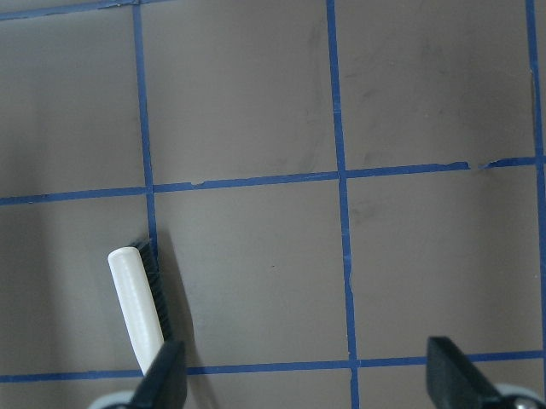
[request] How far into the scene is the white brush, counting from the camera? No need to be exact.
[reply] About 18 inches
